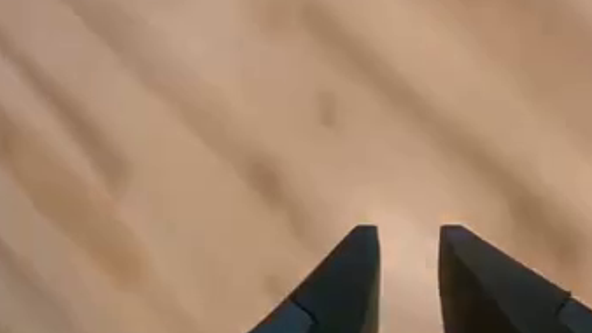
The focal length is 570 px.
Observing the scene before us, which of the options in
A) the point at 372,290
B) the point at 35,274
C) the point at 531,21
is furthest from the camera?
the point at 35,274

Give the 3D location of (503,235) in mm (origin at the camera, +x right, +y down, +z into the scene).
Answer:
(138, 46, 364)

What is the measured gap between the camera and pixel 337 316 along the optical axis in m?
0.07

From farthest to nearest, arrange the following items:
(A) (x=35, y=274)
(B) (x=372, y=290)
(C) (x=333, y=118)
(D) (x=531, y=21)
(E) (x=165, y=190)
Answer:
1. (A) (x=35, y=274)
2. (E) (x=165, y=190)
3. (C) (x=333, y=118)
4. (D) (x=531, y=21)
5. (B) (x=372, y=290)

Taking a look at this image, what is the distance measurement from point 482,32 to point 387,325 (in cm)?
20.9

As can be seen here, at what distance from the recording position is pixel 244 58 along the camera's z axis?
1.392ft

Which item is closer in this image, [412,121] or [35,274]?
[412,121]

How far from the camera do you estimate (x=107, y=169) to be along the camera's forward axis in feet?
1.52

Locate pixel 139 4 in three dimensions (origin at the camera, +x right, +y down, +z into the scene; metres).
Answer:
(-0.118, -0.124, 0.453)

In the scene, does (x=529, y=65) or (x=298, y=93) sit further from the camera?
(x=298, y=93)

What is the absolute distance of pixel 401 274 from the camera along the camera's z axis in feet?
1.27

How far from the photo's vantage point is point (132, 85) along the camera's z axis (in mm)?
456

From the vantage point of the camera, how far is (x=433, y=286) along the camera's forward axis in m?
0.38

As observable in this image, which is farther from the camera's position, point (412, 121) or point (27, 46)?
point (27, 46)

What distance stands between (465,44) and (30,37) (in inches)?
13.65

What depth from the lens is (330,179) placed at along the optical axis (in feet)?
1.32

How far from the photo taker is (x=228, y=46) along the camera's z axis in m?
0.43

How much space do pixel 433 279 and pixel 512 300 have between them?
12.63 inches

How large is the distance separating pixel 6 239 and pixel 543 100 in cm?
43.3

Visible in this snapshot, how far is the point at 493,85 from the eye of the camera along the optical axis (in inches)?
14.38

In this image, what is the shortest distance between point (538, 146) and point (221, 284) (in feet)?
0.81

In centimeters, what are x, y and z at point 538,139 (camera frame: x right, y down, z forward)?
(15.9, -1.8, 35.6)

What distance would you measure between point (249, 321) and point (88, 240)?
14.7 centimetres
